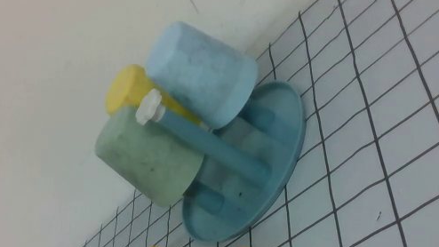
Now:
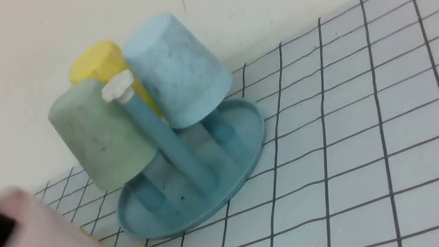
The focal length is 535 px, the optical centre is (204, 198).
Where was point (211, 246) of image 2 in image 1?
[279, 235]
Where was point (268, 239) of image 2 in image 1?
[332, 215]
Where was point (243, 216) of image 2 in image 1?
[302, 197]
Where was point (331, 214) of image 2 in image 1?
[389, 174]
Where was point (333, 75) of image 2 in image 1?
[359, 30]
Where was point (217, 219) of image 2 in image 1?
[278, 207]
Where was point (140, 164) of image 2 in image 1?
[191, 174]
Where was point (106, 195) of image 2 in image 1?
[170, 209]
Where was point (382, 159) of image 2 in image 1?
[429, 104]
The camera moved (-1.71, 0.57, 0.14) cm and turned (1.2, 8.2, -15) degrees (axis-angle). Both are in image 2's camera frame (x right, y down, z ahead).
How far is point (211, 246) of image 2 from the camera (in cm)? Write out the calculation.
Match in image 1: (279, 235)
Lens distortion: small
Without the rotation = (279, 235) rotated by (-1.2, -8.2, 15) degrees = (189, 254)
Shift in x = 189 - 211 = -22 px
Pixels from centre = 189 - 204 = -15 px
Depth = (focal length * move right - pixels from centre * move ahead) / shift = (535 * (-1.71) - (-15) * 0.14) / (-22) = (-914.85 - (-2.1)) / (-22) = -912.75 / (-22) = 41.5 cm
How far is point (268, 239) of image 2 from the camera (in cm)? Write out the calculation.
Match in image 1: (332, 215)
Lens distortion: small
Without the rotation = (332, 215) rotated by (-1.2, -8.2, 15) degrees = (244, 248)
Shift in x = 244 - 268 = -24 px
Pixels from centre = 244 - 204 = 40 px
Depth = (focal length * move right - pixels from centre * move ahead) / shift = (535 * (-1.71) - 40 * 0.14) / (-24) = (-914.85 - 5.6) / (-24) = -920.45 / (-24) = 38.4 cm
